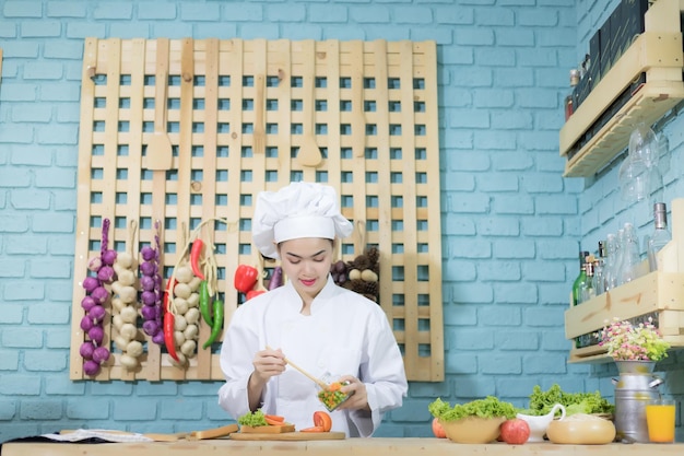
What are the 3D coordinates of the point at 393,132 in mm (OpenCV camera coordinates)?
(222, -407, 4031)

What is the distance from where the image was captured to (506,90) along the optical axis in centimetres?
407

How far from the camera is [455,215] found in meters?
3.96

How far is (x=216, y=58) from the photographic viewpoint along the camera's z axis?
157 inches

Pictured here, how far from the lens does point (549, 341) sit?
3893 mm

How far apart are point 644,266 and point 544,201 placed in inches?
46.1

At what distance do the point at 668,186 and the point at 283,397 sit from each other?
1.42 metres

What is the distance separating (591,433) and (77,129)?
2599 millimetres

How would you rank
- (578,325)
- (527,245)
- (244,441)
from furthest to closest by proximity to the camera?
(527,245) → (578,325) → (244,441)

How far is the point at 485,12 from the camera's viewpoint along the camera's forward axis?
4113 millimetres

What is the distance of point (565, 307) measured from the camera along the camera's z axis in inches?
154

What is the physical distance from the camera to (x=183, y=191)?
389 cm

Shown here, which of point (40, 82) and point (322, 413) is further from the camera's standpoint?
point (40, 82)

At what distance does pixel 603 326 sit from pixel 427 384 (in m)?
1.00

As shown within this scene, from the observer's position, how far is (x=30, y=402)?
376cm

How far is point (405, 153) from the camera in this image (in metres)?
3.95

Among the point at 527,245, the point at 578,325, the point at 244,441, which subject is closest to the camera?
the point at 244,441

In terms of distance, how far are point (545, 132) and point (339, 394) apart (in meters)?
1.88

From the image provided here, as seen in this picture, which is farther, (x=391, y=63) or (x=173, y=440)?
(x=391, y=63)

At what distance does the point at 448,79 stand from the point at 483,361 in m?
1.21

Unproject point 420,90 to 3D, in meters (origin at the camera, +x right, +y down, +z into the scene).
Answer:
(0.33, -0.59, 4.02)

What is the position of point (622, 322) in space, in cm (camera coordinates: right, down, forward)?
(82, 27, 275)

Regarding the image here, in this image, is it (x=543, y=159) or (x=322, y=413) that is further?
(x=543, y=159)
